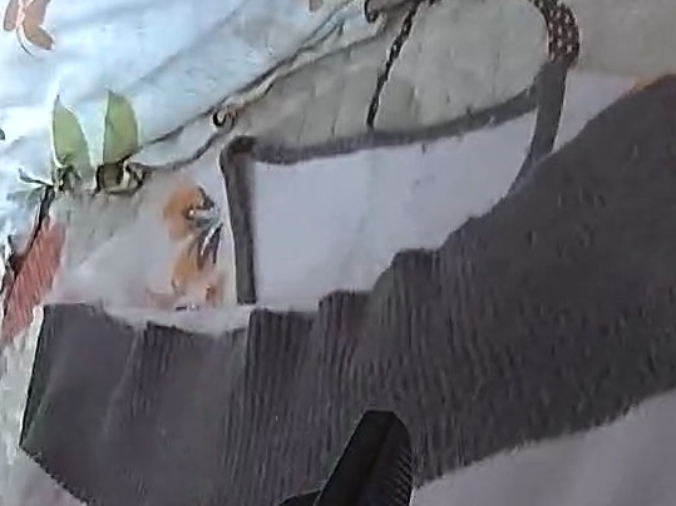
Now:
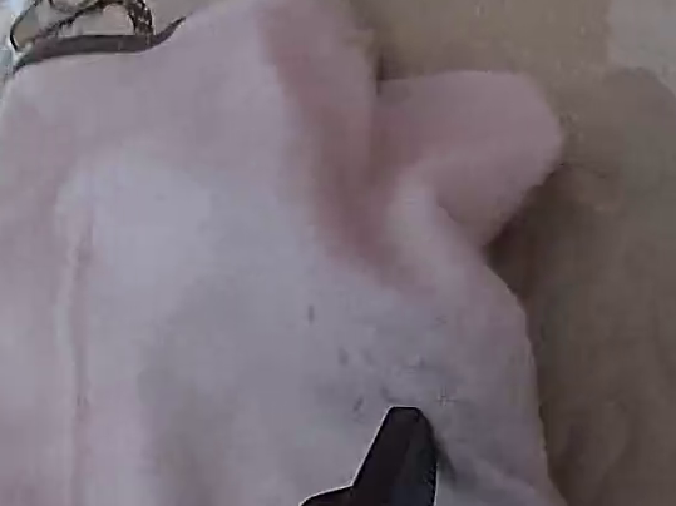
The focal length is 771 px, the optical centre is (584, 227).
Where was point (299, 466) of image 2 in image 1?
out of view
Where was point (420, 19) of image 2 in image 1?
out of view
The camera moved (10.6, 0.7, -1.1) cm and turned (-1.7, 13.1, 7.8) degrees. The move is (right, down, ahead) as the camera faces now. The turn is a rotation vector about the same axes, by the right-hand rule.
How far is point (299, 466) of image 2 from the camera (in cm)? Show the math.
Same point in image 1: out of view, so can't triangulate
Depth ≈ 13.0 cm
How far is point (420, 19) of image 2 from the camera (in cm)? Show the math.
Same point in image 1: out of view, so can't triangulate
Depth ≈ 22.9 cm
